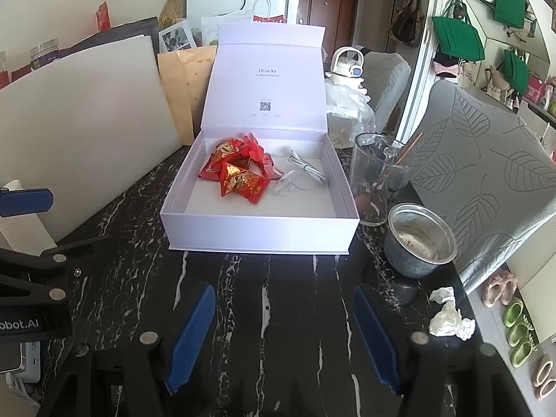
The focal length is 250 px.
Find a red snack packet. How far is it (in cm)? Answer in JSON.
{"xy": [239, 181], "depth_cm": 35.4}
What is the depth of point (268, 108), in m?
0.423
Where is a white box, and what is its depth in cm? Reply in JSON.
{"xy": [265, 66], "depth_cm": 43.8}
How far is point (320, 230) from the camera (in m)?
0.278
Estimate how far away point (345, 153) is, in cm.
49.8
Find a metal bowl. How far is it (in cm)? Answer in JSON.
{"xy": [420, 242], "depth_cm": 31.7}
